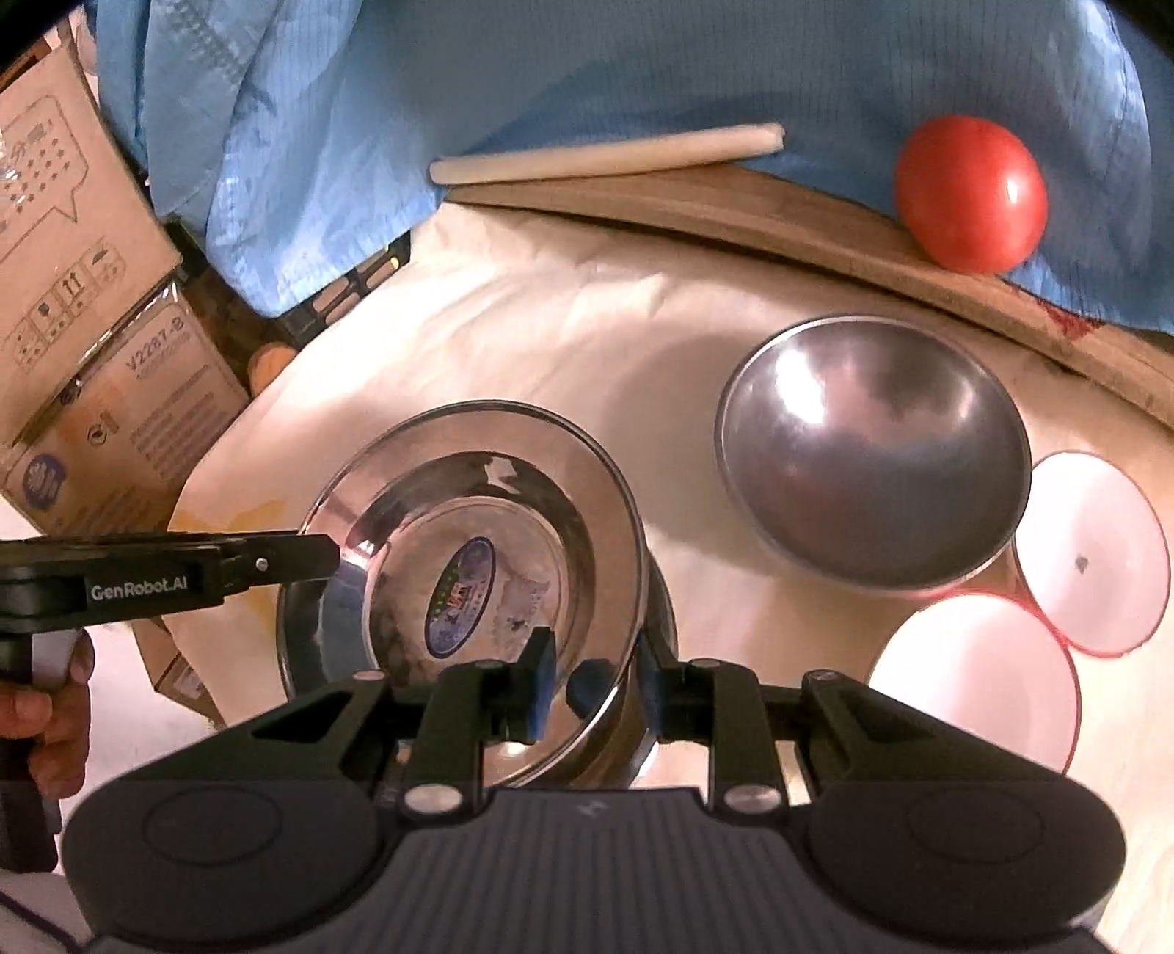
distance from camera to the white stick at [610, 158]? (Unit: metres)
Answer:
0.269 m
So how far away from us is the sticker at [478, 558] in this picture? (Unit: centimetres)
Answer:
18.9 cm
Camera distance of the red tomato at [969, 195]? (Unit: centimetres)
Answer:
14.5 cm
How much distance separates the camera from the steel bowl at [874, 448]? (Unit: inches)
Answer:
8.1 in
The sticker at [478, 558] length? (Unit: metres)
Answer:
0.046 m
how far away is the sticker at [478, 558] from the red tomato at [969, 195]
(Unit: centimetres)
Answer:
23.4 cm
